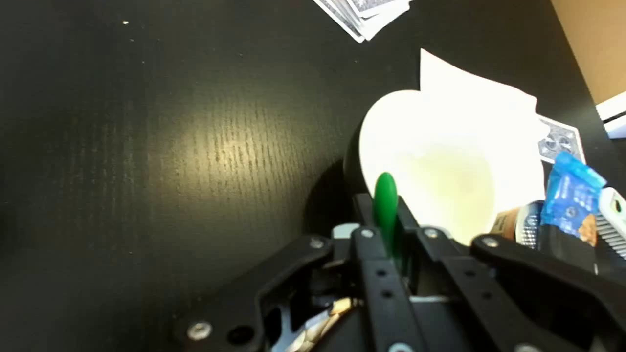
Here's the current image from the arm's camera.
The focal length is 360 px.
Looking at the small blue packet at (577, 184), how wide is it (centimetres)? 4.4
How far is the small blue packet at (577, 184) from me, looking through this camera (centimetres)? 28.3
